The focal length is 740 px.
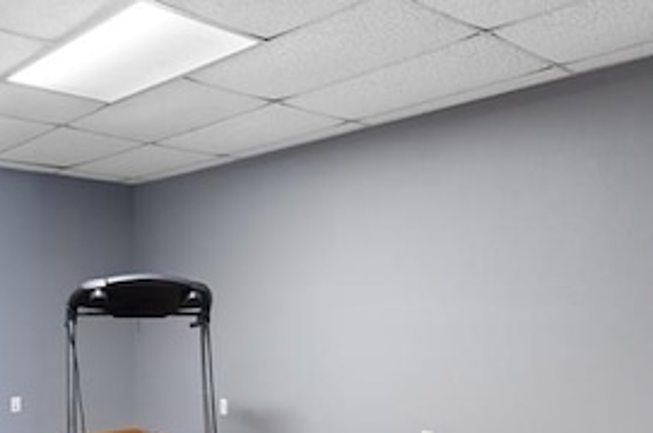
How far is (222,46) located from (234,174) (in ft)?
7.83

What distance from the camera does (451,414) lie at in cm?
398

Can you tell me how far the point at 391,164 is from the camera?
14.6ft

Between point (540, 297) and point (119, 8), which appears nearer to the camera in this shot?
point (119, 8)

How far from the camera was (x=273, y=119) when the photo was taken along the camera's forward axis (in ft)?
14.0

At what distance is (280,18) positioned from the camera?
2.84 m

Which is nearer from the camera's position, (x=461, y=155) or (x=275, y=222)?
(x=461, y=155)

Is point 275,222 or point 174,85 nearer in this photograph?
point 174,85

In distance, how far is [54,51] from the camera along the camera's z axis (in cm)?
310

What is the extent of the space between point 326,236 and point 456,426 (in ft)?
4.85

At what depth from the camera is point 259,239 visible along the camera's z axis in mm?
5254

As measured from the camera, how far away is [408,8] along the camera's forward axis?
9.26 feet

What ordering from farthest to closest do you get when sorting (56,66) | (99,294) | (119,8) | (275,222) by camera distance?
(275,222) > (99,294) > (56,66) > (119,8)

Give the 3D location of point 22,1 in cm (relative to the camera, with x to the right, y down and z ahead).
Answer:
(-107, -74, 260)

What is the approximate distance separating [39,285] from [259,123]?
2467mm

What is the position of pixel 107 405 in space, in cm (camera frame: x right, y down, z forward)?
(-186, 159, 594)

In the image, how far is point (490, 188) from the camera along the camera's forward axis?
13.1 feet

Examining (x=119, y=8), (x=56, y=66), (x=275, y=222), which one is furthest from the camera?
(x=275, y=222)

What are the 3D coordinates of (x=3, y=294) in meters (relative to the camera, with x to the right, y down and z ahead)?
(-2.47, 0.59, 5.38)

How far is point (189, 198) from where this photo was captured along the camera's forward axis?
5837mm

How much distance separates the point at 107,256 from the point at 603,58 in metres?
4.15

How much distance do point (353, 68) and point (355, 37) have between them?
37cm

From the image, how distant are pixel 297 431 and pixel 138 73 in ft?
8.48
